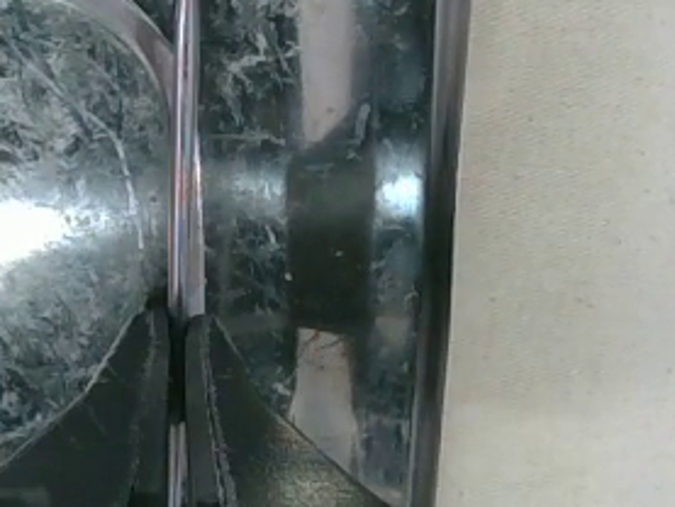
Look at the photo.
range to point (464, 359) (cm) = 16
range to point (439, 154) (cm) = 14
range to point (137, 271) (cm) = 14
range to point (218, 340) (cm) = 13
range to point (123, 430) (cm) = 10
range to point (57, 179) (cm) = 14
